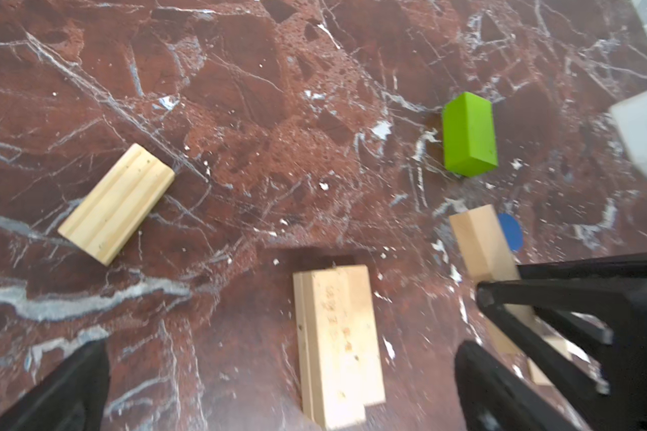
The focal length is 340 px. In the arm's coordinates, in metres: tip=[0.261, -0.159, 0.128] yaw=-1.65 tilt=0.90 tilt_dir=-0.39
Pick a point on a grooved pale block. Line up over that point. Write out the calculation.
Grooved pale block: at (116, 206)
Spot straight below the gripper: (207, 339)
Error right in the picture ≈ -0.057 m
Error up in the picture ≈ 0.066 m
Picture right, in the arm's axes = (cos(yaw), sin(yaw)) = (cos(-1.65), sin(-1.65)) = (-0.079, -0.997)
Picture up, in the arm's axes = (-sin(yaw), cos(yaw)) = (0.997, -0.079)
Move = error right × picture right + error up × picture up = -0.057 × (-0.079, -0.997) + 0.066 × (0.997, -0.079) = (0.070, 0.052) m
New position = tip + move = (0.261, -0.159) + (0.070, 0.052) = (0.331, -0.107) m
Distance to move = √(0.070² + 0.052²) = 0.087 m
Lined up before moving (within 0.02 m)? 0.087 ≥ 0.02, so no
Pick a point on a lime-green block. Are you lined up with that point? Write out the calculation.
Lime-green block: at (467, 138)
Spot straight below the gripper: (207, 339)
Error right in the picture ≈ 0.202 m
Error up in the picture ≈ 0.139 m
Picture right, in the arm's axes = (cos(yaw), sin(yaw)) = (cos(-1.65), sin(-1.65)) = (-0.079, -0.997)
Picture up, in the arm's axes = (-sin(yaw), cos(yaw)) = (0.997, -0.079)
Move = error right × picture right + error up × picture up = 0.202 × (-0.079, -0.997) + 0.139 × (0.997, -0.079) = (0.123, -0.212) m
New position = tip + move = (0.261, -0.159) + (0.123, -0.212) = (0.384, -0.371) m
Distance to move = √(0.123² + (-0.212)²) = 0.245 m
Lined up (within 0.02 m)? 0.245 ≥ 0.02, so no
